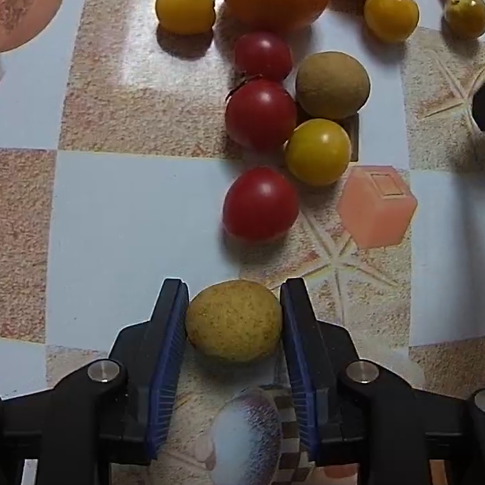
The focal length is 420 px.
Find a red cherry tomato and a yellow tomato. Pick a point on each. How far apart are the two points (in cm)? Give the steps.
Red cherry tomato: at (263, 201), depth ≈ 12.3 cm
Yellow tomato: at (186, 3), depth ≈ 13.5 cm
Difference in the image plane ≈ 7.1 cm
Depth difference = 13.5 − 12.3 = 1.2 cm
Total distance = √(difference in the image plane² + depth difference²) = √(7.1² + 1.2²) = 7.2 cm
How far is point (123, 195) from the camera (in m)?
0.136
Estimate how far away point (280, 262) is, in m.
0.138
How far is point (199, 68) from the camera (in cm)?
14.8
